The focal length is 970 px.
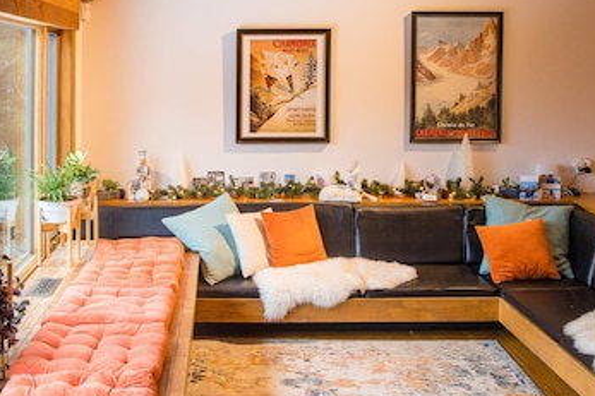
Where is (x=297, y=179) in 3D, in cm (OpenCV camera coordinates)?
(0, -13, 683)

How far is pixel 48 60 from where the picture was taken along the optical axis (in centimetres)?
646

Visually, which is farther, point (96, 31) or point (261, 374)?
point (96, 31)

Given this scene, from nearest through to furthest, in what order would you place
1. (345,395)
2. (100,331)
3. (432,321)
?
(100,331), (345,395), (432,321)

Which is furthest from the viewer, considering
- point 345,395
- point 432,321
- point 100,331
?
point 432,321

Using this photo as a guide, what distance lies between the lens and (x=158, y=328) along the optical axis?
420 centimetres

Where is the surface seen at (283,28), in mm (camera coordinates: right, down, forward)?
(-94, -1171, 6673)

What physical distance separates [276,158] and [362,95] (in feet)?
2.45

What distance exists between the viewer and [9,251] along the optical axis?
550 centimetres

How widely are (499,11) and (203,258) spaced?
2.67m

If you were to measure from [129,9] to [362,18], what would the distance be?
5.24 feet

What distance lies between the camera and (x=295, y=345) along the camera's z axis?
19.3 feet

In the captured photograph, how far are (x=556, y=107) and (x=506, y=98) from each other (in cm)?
37

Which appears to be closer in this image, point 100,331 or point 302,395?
point 100,331

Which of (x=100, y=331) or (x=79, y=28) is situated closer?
(x=100, y=331)

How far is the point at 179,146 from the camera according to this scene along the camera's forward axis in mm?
6822

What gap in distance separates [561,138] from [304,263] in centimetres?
209

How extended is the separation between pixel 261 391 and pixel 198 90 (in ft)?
8.33

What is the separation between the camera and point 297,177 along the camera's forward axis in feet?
22.4

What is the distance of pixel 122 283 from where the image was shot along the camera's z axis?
5047 mm

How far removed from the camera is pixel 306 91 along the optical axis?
6716 millimetres

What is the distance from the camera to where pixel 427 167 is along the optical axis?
6813mm

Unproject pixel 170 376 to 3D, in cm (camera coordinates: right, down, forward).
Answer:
(-49, 70, 389)
